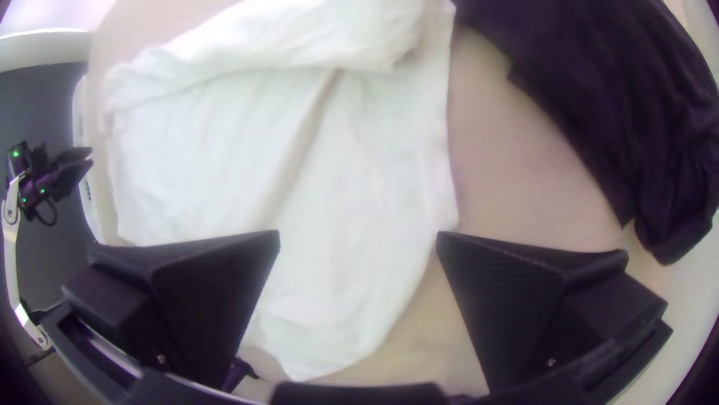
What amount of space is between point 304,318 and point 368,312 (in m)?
0.078

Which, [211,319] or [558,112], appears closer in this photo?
[211,319]

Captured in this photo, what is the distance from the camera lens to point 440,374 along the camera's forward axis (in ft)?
0.694

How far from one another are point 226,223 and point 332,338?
17.0cm

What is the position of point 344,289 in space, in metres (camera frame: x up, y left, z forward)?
(-0.106, 0.014, 0.217)

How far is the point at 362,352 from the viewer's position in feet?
0.758

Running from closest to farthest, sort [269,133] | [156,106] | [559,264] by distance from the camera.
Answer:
[559,264], [269,133], [156,106]

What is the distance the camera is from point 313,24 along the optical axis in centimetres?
17.4

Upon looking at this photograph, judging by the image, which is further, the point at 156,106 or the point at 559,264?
the point at 156,106

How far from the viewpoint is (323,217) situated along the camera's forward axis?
0.207 metres

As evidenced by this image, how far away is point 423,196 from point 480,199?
0.042 m

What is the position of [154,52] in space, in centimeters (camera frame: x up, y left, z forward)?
(16.5, 28.5, 24.2)

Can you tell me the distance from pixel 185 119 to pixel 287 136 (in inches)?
5.65

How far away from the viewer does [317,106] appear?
0.190m

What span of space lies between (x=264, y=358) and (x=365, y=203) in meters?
0.315

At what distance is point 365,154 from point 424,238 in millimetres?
77

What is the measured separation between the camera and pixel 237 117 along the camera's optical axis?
0.701ft

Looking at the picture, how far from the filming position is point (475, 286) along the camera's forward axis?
2.96 inches

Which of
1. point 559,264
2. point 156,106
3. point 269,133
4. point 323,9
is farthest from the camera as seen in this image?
point 156,106

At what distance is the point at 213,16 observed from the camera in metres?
0.203

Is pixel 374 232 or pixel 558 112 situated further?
pixel 374 232

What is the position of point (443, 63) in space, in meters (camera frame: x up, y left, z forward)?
(0.074, -0.057, 0.158)

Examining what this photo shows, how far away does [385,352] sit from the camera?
0.222 metres
